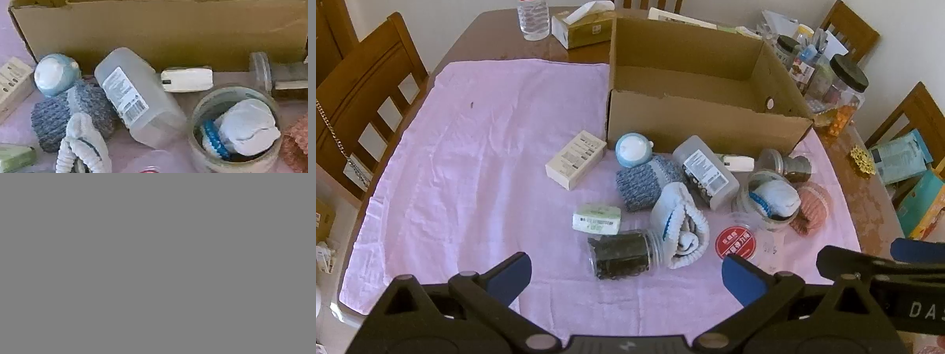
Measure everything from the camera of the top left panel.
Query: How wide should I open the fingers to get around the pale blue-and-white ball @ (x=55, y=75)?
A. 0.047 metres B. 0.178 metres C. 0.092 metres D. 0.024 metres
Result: A. 0.047 metres
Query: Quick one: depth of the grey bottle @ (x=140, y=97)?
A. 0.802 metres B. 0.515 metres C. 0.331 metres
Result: C. 0.331 metres
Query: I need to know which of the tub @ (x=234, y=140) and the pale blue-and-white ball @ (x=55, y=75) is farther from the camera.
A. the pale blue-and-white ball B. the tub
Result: A. the pale blue-and-white ball
